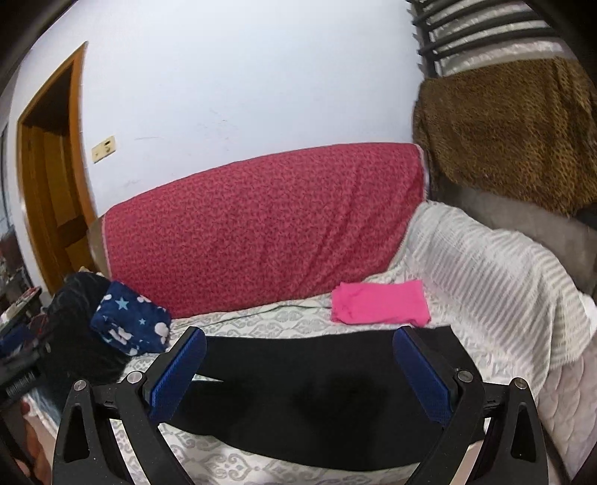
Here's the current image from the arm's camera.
Give me the depth of the point at column 317, row 406. [centimeters] A rough figure will do. Format: JSON
Answer: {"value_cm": 38}
Need depth of the point at column 162, row 319 from the camera. [centimeters] A rough figure will do. Format: JSON
Answer: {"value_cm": 72}
Given 200 centimetres, is the point at column 303, row 181 nearer the camera than that? Format: JSON
Answer: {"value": true}
camera to the point at column 412, row 94 distance pls
[centimeters] A rough figure will do. Format: JSON
Answer: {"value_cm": 77}
Would you say the point at column 152, row 305 lies more than 100 centimetres from where the camera is? Format: JSON
Answer: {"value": false}
What's the depth to the point at column 143, row 212 in centimeters? A rough figure will do. Format: JSON
Answer: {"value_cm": 68}
I'm wondering how far the point at column 412, row 94 is from the point at column 143, row 212. [centimeters] A rough figure will do. Format: JSON
Answer: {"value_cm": 124}
